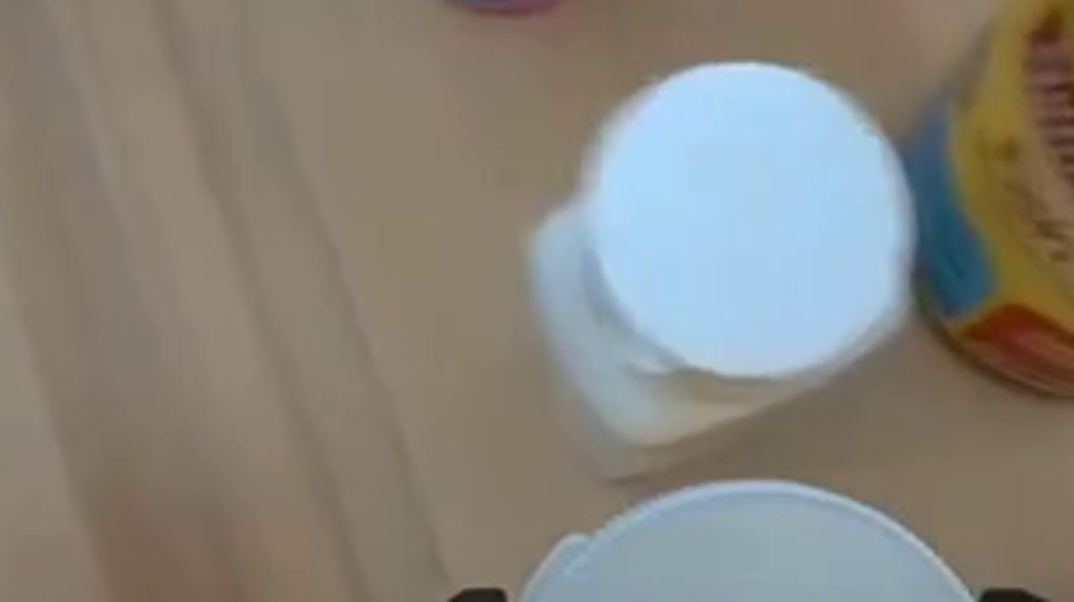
Q1. Any idea how wide the white cap at [746, 204] is? Answer in metres. Format: JSON
A1. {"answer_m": 0.039}

Q2. What's the depth to the white cap at [746, 204]? Answer in metres. Format: JSON
A2. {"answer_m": 0.136}

